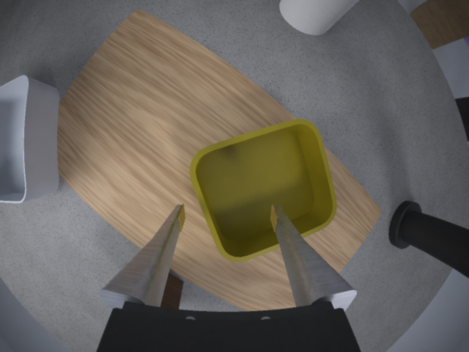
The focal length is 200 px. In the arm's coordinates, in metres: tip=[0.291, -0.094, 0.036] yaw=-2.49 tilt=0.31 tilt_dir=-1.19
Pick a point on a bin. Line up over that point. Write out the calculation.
Bin: at (34, 140)
Going straight down, the gripper lands at: (223, 198)
Gap right in the picture ≈ -0.236 m
Gap up in the picture ≈ 0.075 m
Picture right, in the arm's axes = (cos(yaw), sin(yaw)) = (cos(-2.49), sin(-2.49)) = (-0.795, -0.606)
Picture up, in the arm's axes = (-sin(yaw), cos(yaw)) = (0.606, -0.795)
Move = gap right × picture right + gap up × picture up = -0.236 × (-0.795, -0.606) + 0.075 × (0.606, -0.795) = (0.233, 0.083) m
New position = tip + move = (0.291, -0.094) + (0.233, 0.083) = (0.524, -0.011) m
Length of the move = √(0.233² + 0.083²) = 0.247 m
Lined up to begin with (within 0.02 m)? 0.247 ≥ 0.02, so no
